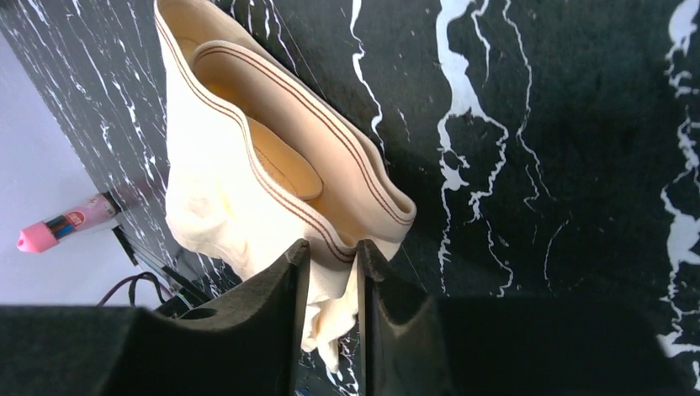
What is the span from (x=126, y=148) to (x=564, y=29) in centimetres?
42.6

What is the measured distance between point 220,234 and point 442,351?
0.28 metres

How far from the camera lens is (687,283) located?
3.82 inches

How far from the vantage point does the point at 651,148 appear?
0.09 metres

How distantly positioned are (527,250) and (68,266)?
31.63 inches

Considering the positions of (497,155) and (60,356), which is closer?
(60,356)

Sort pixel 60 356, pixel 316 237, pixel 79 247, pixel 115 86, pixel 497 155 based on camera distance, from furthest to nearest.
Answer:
1. pixel 79 247
2. pixel 115 86
3. pixel 316 237
4. pixel 497 155
5. pixel 60 356

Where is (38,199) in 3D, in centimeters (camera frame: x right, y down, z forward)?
(-52.6, 0.3, 61.0)

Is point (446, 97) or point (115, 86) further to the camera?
point (115, 86)

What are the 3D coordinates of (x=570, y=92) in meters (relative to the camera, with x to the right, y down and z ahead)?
(0.057, -0.027, 0.094)

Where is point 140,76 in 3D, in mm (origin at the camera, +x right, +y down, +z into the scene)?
(-158, -91, 274)

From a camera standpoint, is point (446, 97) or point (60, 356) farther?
point (446, 97)

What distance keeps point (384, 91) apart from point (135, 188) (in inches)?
16.76

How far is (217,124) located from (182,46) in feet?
0.13

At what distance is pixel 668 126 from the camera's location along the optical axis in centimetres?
8.4

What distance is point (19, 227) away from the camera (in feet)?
1.97

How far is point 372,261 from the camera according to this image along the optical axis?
0.11 meters

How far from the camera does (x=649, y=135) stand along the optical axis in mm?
87

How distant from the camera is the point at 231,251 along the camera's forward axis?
0.991ft

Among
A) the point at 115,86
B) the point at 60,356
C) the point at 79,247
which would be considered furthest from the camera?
the point at 79,247

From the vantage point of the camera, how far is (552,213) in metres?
0.11

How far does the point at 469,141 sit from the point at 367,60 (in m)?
0.05

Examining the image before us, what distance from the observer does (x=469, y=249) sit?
0.14 m
